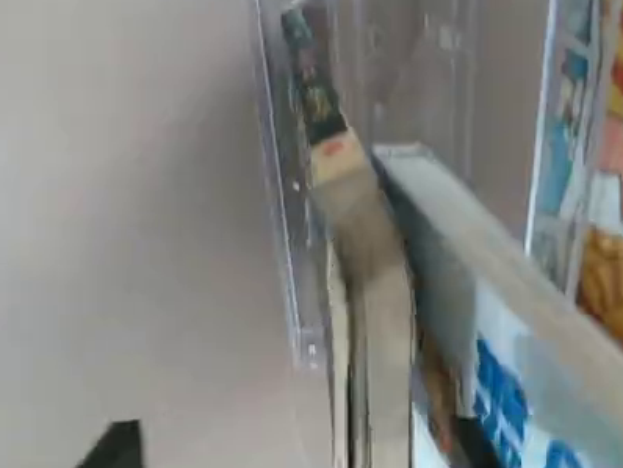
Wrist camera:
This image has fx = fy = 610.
what sideways move puts the gripper in line with the book at column 363, row 310? Use a full sentence.
=> Measured left/right from the fingertips, the book at column 363, row 310 sits 0.016 m right.
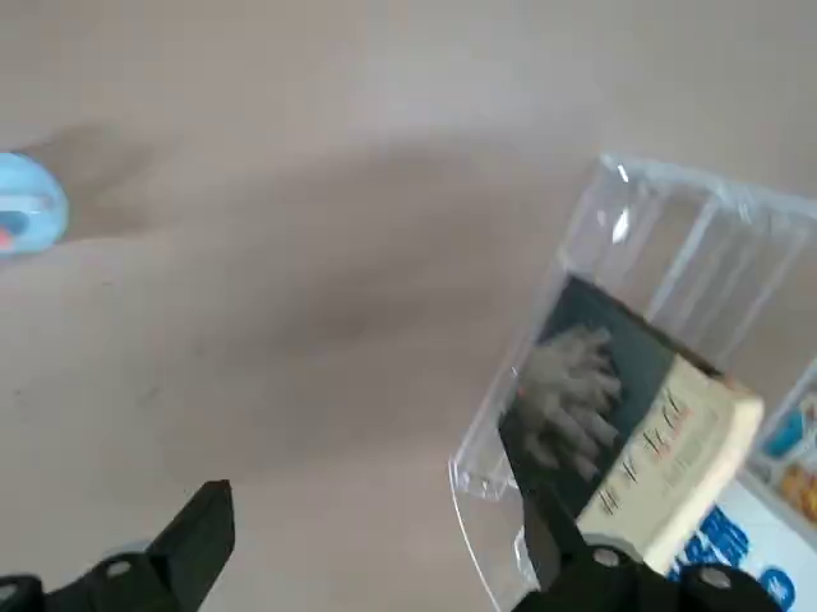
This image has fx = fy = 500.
what sideways move puts the gripper in line with the long three-layer storage rack at column 677, row 228? Use a full sentence.
=> Measured left/right from the fingertips, the long three-layer storage rack at column 677, row 228 sits 0.226 m right.
